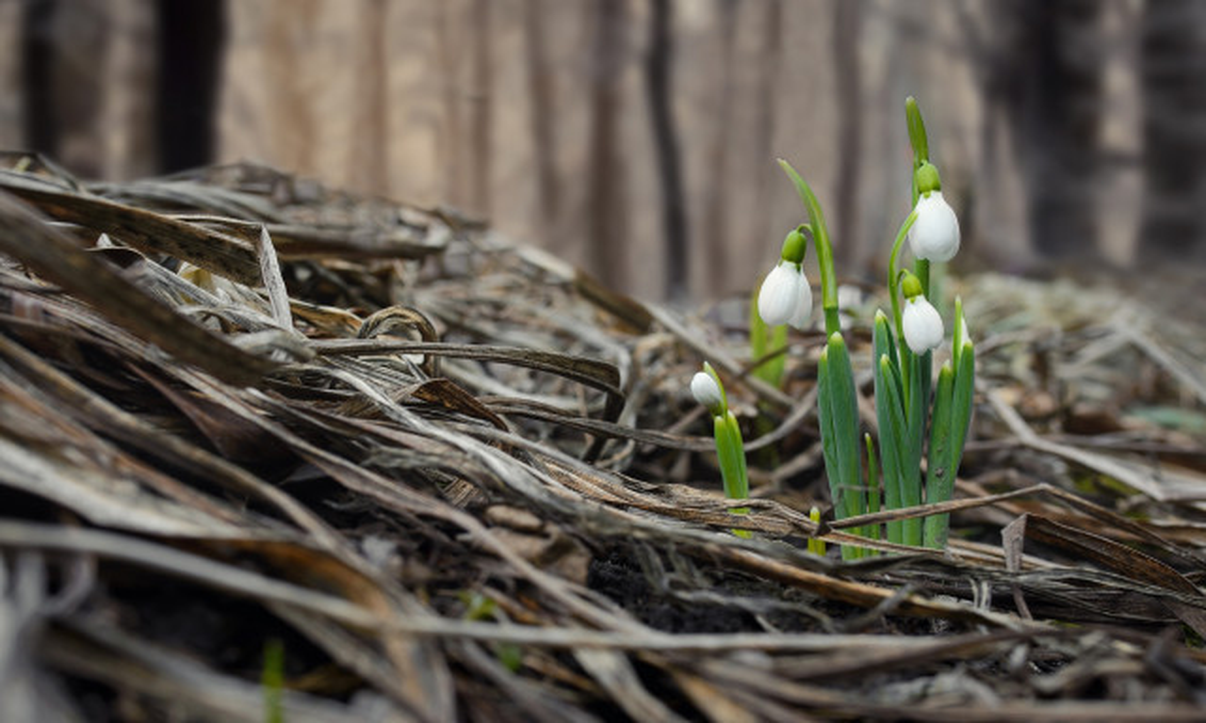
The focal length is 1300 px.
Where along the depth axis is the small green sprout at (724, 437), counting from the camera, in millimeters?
Depth: 330 mm.
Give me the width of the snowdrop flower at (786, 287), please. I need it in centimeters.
1.3 cm wide.
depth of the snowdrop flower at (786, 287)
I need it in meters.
The snowdrop flower at (786, 287) sits about 0.329 m away.
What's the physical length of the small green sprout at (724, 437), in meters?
close to 0.046 m
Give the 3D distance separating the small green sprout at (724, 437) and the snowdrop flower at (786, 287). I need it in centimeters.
4.1 cm
